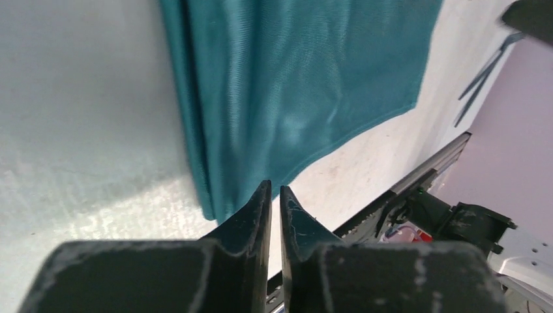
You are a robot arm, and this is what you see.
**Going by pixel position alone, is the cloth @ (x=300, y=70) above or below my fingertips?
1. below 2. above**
2.

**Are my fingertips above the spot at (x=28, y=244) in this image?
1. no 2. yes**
2.

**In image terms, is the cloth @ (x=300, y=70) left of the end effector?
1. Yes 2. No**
2.

